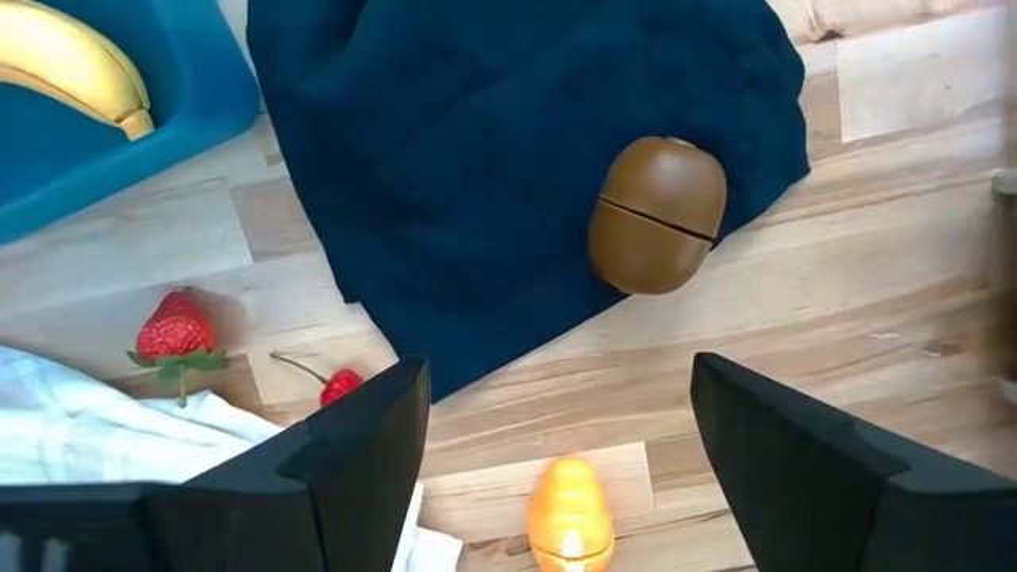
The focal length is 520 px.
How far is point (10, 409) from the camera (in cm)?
25.1
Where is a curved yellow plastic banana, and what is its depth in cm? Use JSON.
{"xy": [61, 61], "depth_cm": 21.0}
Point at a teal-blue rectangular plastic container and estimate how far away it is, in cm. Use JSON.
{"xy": [213, 88], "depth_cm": 19.2}
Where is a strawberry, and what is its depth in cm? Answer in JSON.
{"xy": [175, 347], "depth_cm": 23.5}
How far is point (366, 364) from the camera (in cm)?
26.8
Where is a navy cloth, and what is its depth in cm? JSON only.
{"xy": [461, 108], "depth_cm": 22.2}
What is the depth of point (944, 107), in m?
0.234
